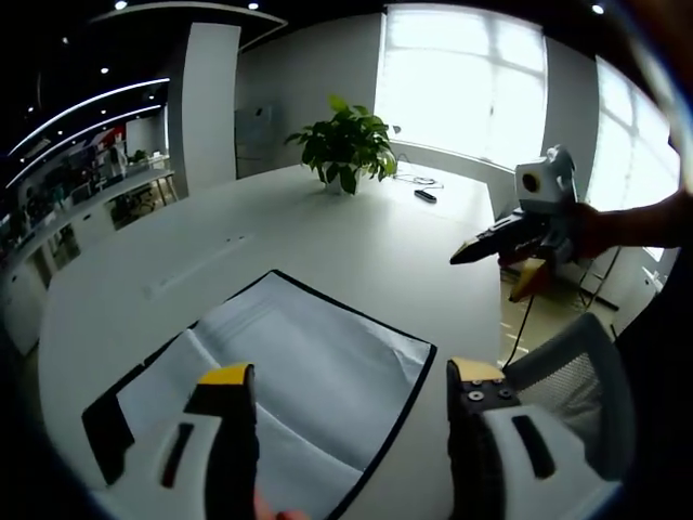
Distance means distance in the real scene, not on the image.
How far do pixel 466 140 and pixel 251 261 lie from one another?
2.242m

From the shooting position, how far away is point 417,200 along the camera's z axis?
32.98 inches

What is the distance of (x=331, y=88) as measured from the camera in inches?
81.92

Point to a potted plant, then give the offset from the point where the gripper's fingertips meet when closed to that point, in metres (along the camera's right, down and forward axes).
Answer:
(347, 151), offset (-0.014, -0.420, 0.584)

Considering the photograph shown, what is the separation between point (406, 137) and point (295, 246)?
2.126 m

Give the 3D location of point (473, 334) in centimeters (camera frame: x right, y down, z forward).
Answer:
(19.4, 11.7, 30.8)

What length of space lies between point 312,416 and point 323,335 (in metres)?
0.115

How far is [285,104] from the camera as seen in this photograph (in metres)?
2.398

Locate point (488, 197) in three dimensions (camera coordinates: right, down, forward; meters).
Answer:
(0.776, -0.347, 1.076)

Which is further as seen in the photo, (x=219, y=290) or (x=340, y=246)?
(x=340, y=246)

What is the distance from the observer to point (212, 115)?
1911mm

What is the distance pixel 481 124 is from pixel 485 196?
1211 mm

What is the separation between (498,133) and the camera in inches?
63.01

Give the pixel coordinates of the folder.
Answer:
(303, 367)

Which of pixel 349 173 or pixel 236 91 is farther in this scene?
pixel 236 91

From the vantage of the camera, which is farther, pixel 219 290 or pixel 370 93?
pixel 370 93

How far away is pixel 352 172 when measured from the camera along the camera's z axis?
71.8 cm

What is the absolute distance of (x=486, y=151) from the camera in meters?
1.753

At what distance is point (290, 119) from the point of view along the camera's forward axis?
8.128 ft
